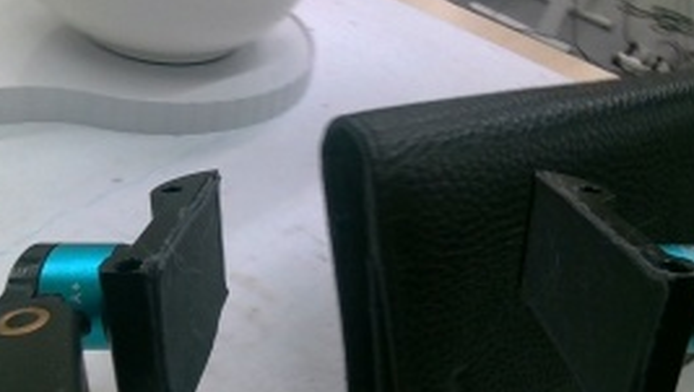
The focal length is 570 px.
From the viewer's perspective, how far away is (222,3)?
21.3 cm

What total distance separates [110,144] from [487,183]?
16.0 centimetres

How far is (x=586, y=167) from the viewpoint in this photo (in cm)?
12.4

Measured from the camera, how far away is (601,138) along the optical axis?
126mm

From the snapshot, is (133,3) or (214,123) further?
(214,123)

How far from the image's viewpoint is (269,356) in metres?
0.158

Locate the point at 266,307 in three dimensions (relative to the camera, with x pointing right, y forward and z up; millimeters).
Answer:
(-25, 171, -34)

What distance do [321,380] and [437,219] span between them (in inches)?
2.98

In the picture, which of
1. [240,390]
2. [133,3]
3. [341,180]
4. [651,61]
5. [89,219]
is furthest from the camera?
[651,61]

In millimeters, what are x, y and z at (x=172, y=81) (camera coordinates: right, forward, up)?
(-73, 236, 48)

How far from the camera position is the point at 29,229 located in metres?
0.171

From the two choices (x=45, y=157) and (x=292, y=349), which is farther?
(x=45, y=157)

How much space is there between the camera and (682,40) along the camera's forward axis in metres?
2.944

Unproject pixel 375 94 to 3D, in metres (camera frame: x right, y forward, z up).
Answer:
(0.015, 0.305, 0.054)

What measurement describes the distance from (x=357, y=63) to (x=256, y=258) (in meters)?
0.176

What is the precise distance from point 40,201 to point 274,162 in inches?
3.48

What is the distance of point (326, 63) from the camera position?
318 millimetres

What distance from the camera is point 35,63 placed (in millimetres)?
221

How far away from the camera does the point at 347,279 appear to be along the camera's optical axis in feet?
0.347

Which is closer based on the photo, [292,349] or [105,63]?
[292,349]

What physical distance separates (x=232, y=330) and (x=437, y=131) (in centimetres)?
9.2

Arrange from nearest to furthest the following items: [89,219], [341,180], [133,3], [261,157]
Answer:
[341,180] → [89,219] → [133,3] → [261,157]

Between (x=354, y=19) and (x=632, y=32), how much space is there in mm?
3003
